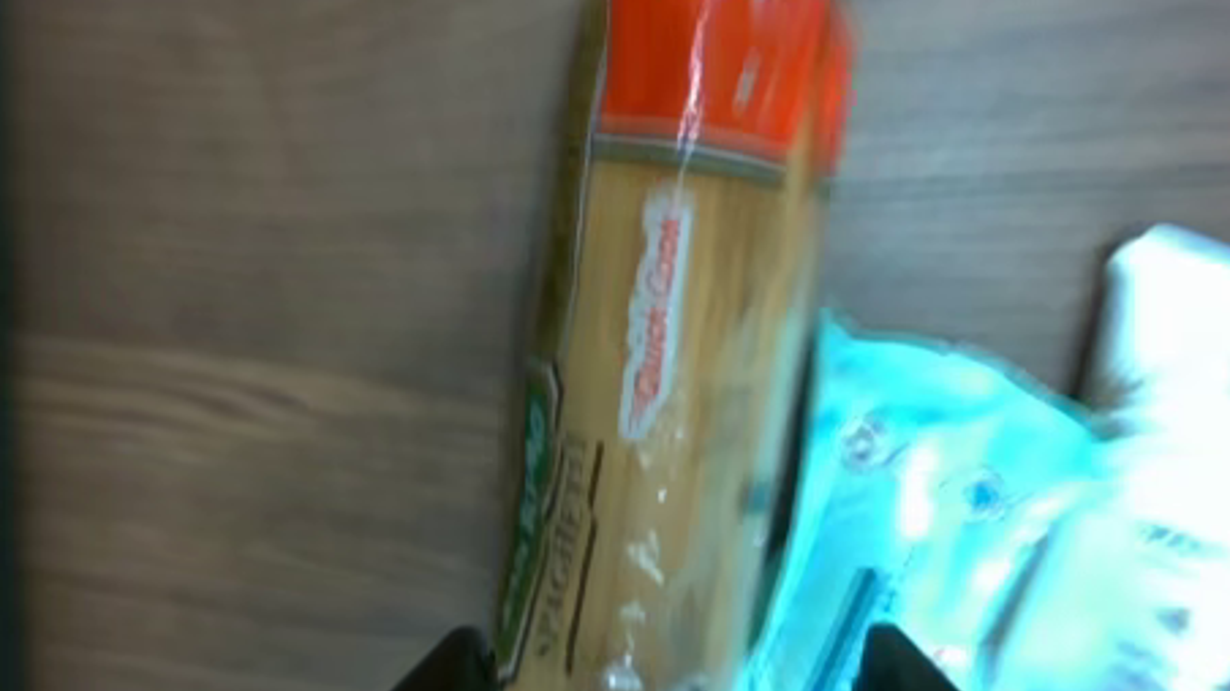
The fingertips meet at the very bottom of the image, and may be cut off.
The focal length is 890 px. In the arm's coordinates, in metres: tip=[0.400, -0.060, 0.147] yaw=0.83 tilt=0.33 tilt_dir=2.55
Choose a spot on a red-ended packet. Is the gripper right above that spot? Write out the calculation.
Red-ended packet: at (706, 104)
Spot straight below the gripper: (678, 458)
Offset right in the image ≈ 0.005 m
Offset up in the image ≈ 0.075 m
Image right, in the arm's axes = (cos(yaw), sin(yaw)) = (cos(0.83), sin(0.83)) = (0.675, 0.738)
Image up, in the arm's axes = (-sin(yaw), cos(yaw)) = (-0.738, 0.675)
Move = offset right × image right + offset up × image up = 0.005 × (0.675, 0.738) + 0.075 × (-0.738, 0.675) = (-0.052, 0.054) m
New position = tip + move = (0.400, -0.060) + (-0.052, 0.054) = (0.348, -0.006) m
Distance to move = √((-0.052)² + 0.054²) = 0.075 m
Lined up (within 0.02 m)? 0.075 ≥ 0.02, so no
